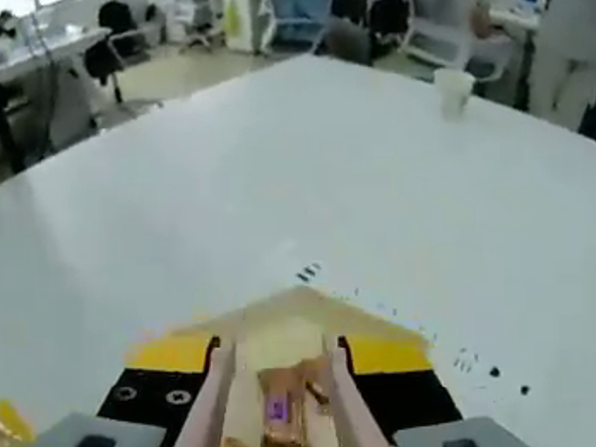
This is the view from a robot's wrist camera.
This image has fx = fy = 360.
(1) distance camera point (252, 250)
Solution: The depth of point (252, 250) is 37.3 centimeters.
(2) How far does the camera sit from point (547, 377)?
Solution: Measured from the camera, point (547, 377) is 24.0 centimeters away.
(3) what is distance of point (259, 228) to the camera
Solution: Looking through the camera, point (259, 228) is about 39.9 centimeters away.
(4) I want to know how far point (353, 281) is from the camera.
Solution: In this image, the depth of point (353, 281) is roughly 34.0 centimeters.
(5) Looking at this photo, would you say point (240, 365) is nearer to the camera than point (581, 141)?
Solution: yes
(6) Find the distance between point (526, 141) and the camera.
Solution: The image puts point (526, 141) at a depth of 53.8 centimeters.
